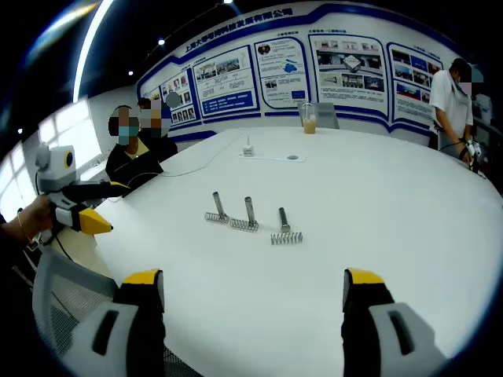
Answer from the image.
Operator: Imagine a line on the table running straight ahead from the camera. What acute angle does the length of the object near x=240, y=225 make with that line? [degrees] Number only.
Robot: 66
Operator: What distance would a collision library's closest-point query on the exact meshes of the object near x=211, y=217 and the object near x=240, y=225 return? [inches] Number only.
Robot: 0.4
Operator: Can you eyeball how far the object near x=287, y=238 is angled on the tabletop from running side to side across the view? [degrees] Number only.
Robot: 10
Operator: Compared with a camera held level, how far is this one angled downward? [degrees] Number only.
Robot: 30
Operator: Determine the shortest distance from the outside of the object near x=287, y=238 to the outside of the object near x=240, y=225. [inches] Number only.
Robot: 1.4
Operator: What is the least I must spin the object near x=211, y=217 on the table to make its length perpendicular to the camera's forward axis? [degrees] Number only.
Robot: 18
